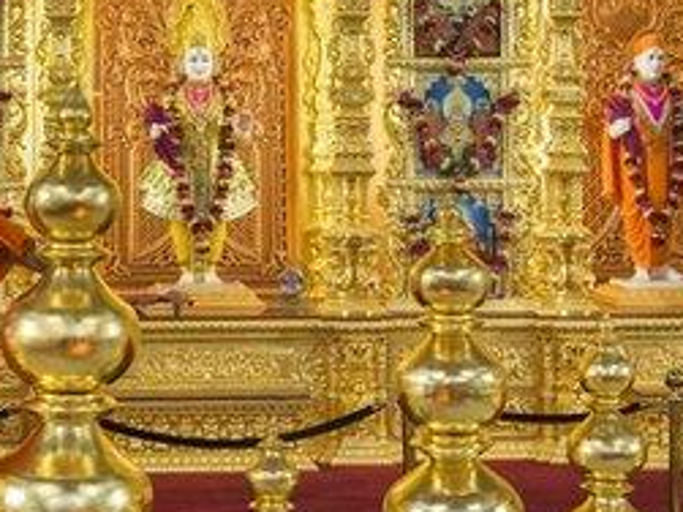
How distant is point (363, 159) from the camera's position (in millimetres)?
11348

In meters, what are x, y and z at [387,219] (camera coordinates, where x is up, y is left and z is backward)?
(0.24, -0.30, -11.82)

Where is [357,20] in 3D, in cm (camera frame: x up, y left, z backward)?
(146, -10, -1125)

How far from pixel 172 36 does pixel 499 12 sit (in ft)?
6.94

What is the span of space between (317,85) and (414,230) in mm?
1135

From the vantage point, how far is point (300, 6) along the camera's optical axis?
39.3ft

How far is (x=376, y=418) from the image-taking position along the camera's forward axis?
11.1 meters

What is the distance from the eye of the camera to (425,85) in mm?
11716

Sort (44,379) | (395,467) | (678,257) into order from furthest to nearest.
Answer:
(678,257) → (395,467) → (44,379)

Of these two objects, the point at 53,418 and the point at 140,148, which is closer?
the point at 53,418

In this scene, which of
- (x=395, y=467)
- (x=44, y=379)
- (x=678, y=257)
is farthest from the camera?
(x=678, y=257)

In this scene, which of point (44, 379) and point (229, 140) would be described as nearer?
point (44, 379)

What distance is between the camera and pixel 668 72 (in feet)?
39.9

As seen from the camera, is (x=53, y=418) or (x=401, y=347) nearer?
(x=53, y=418)

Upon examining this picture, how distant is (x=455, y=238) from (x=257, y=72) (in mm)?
6949

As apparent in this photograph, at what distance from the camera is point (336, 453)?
1082 centimetres

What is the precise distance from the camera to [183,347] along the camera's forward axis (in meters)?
10.9

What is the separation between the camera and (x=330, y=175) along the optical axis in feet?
37.2

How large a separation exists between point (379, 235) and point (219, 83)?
148 cm

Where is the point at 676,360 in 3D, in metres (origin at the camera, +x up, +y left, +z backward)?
(-0.64, -2.05, -11.47)

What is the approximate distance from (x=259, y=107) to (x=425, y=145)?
1149 mm

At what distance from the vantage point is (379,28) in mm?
11853

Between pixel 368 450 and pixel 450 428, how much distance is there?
18.7 feet
